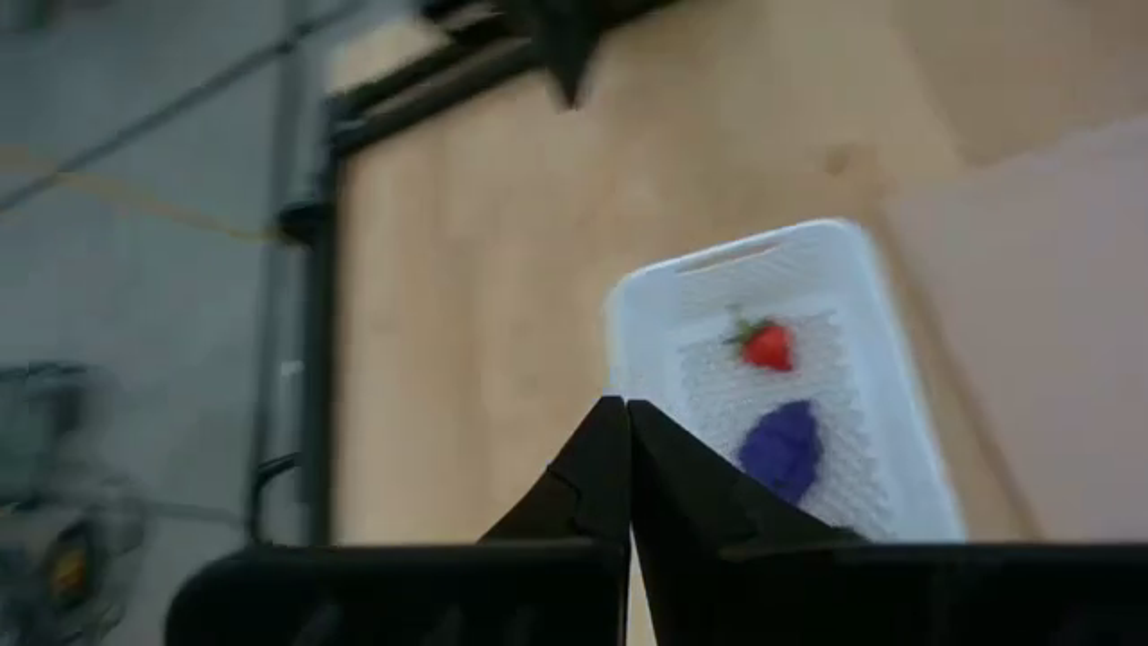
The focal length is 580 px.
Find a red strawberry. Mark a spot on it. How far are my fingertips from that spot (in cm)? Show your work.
Where the fingertips would meet: at (632, 430), depth ≈ 11.0 cm
Red strawberry: at (763, 340), depth ≈ 35.7 cm
Ahead = object depth - fingertip depth = 35.7 - 11.0 = 24.7 cm
Right of the fingertips ≈ 10.3 cm
Down from the fingertips ≈ -1.2 cm
Distance = sqrt(ahead^2 + right^2 + down^2) = sqrt(24.7^2 + 10.3^2 + (-1.2)^2) = 26.8 cm
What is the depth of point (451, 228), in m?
0.53
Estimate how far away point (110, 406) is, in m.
1.99
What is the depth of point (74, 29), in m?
3.13
